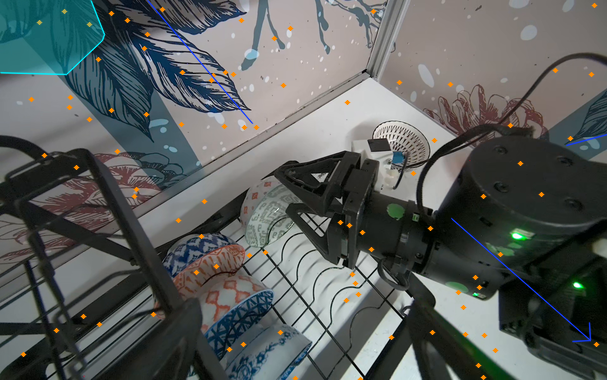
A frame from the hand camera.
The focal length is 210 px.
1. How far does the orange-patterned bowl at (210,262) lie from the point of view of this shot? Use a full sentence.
The camera is separated from the orange-patterned bowl at (210,262) by 24.9 centimetres.
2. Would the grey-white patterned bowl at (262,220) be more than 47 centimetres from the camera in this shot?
nope
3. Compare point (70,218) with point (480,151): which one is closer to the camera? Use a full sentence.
Weighing point (70,218) against point (480,151) for camera distance, the nearer is point (480,151).
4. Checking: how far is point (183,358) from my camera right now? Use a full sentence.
The distance between the lens and point (183,358) is 8.3 centimetres.
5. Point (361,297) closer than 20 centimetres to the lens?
nope
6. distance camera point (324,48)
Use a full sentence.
Point (324,48) has a depth from the camera of 49.9 centimetres.
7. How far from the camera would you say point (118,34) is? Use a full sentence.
Measured from the camera, point (118,34) is 25.5 centimetres away.
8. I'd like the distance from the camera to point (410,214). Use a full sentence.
Point (410,214) lies at roughly 18.3 centimetres from the camera.
